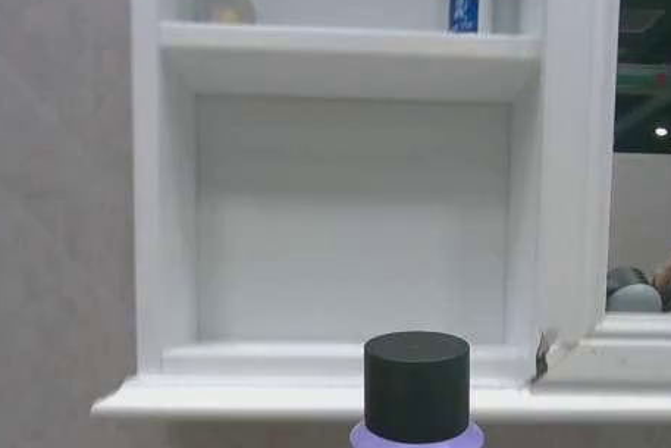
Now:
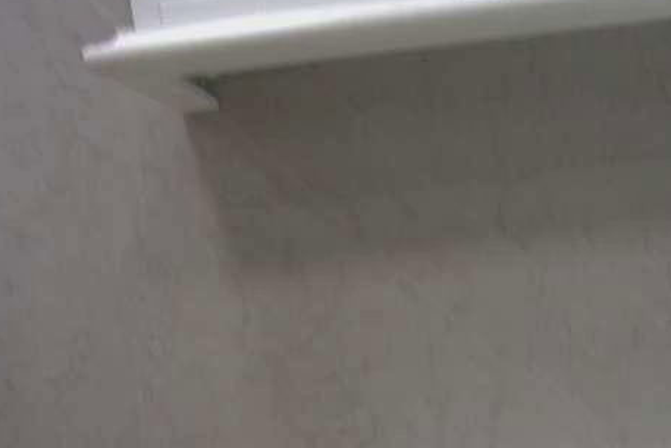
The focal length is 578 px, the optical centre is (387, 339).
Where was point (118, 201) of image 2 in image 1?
out of view
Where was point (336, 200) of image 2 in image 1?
out of view
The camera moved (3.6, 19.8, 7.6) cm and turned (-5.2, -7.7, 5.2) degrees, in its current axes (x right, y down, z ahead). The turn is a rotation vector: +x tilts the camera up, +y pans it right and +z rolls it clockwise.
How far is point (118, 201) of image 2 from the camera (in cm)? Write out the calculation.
Match in image 1: out of view, so can't triangulate
Estimated depth ≈ 45.5 cm
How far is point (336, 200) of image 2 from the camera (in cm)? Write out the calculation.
Match in image 1: out of view, so can't triangulate
Estimated depth ≈ 44.1 cm
